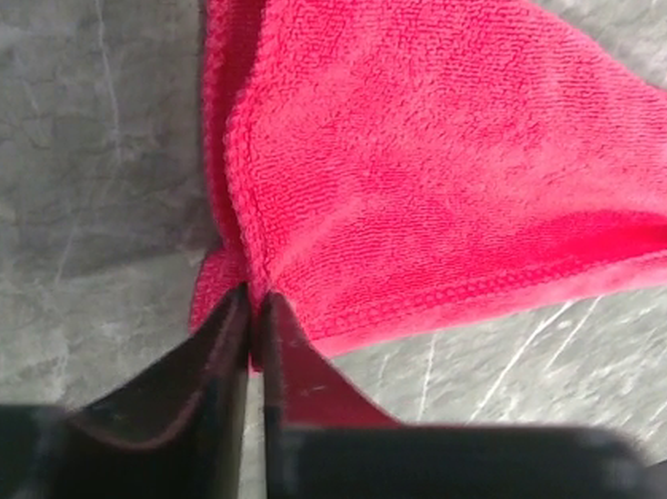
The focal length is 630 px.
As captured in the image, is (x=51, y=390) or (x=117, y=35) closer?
(x=117, y=35)

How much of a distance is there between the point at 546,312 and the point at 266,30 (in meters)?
0.194

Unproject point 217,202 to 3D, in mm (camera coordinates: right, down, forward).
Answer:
(-28, -11, 147)

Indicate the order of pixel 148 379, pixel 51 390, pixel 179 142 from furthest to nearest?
pixel 51 390 > pixel 179 142 > pixel 148 379

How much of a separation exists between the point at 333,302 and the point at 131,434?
0.361 ft

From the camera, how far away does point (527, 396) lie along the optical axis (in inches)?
12.44

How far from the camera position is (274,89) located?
0.430 ft

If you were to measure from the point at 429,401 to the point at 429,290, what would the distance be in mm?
93

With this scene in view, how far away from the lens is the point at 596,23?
0.181 meters

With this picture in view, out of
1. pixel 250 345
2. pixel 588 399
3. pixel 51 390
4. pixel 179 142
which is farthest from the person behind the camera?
pixel 588 399

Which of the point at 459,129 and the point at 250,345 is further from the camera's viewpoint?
the point at 459,129

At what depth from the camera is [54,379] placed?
164mm

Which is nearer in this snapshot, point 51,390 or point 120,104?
point 120,104

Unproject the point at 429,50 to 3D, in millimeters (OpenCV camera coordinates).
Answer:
(21, -45, 142)

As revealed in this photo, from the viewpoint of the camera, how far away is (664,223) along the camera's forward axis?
0.234m

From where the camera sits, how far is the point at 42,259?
0.140 metres

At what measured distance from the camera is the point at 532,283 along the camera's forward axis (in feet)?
0.702

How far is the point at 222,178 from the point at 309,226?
0.026 metres

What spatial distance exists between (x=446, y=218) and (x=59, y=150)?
0.106m

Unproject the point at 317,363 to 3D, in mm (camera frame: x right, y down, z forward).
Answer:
(-3, 18, 99)

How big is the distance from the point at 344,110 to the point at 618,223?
0.419 ft

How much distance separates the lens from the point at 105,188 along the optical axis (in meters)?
0.137

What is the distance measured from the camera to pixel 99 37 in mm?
117
